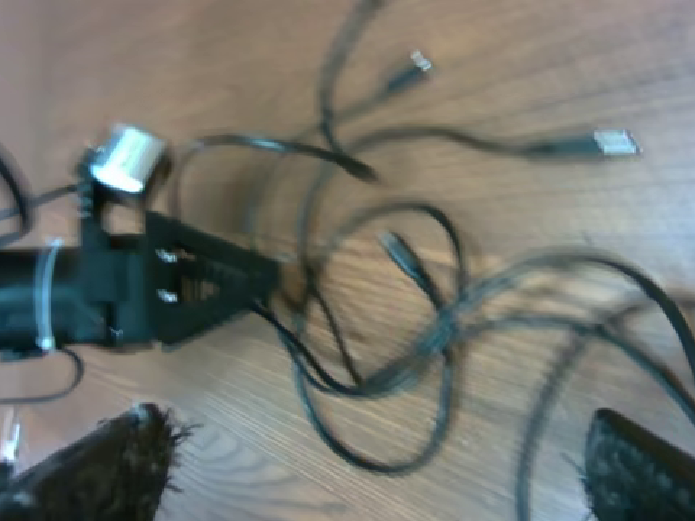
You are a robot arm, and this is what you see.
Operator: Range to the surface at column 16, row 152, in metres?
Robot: 0.726 metres.
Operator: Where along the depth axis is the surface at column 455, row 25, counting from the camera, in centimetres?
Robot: 25.4 centimetres.
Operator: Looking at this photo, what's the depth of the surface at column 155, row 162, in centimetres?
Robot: 28.6 centimetres.
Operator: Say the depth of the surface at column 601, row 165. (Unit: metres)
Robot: 0.199 metres.
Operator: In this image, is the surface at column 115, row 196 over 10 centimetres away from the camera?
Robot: Yes.
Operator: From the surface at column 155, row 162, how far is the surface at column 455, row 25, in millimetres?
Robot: 190 millimetres.
